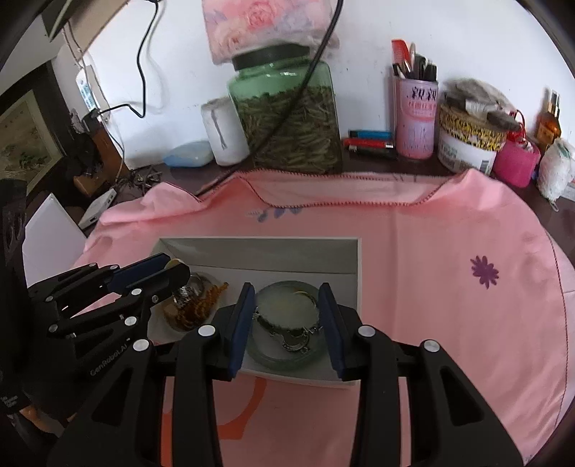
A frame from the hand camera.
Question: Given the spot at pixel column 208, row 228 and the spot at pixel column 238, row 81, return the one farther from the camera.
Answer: the spot at pixel column 208, row 228

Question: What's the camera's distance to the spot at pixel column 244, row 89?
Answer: 19.9 cm

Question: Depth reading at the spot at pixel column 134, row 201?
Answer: 32.1 cm

